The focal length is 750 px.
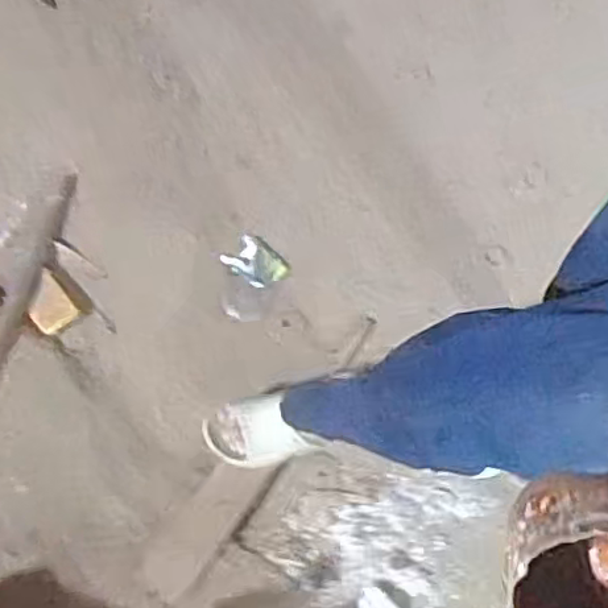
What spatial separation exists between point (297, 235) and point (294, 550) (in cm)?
49.0

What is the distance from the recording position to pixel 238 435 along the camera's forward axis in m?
1.03

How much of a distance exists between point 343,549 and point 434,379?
0.57 meters

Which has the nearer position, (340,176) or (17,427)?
(17,427)

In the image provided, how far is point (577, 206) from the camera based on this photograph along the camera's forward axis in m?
1.22

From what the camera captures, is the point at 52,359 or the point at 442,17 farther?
the point at 442,17

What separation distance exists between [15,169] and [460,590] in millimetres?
956

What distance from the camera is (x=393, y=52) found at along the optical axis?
4.385ft

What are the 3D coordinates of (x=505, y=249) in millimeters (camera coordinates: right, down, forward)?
(328, -88, 1208)

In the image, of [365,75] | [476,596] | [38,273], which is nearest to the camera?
[476,596]

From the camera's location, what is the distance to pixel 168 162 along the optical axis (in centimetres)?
124.5

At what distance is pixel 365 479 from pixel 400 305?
273 millimetres

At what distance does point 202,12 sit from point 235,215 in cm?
39.0

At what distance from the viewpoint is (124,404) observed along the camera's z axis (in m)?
1.12

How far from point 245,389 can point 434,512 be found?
13.13 inches

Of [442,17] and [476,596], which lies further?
[442,17]

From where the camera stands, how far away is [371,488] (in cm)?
111.1

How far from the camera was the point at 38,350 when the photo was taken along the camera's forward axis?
44.21 inches

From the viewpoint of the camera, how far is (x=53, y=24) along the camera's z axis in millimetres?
1335

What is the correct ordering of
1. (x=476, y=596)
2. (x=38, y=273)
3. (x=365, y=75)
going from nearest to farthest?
(x=476, y=596)
(x=38, y=273)
(x=365, y=75)

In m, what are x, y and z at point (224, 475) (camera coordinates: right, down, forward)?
(-0.115, 0.250, 1.092)

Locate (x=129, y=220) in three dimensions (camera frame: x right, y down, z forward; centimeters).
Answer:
(-28.4, -13.5, 121.5)

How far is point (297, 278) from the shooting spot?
119.2 cm
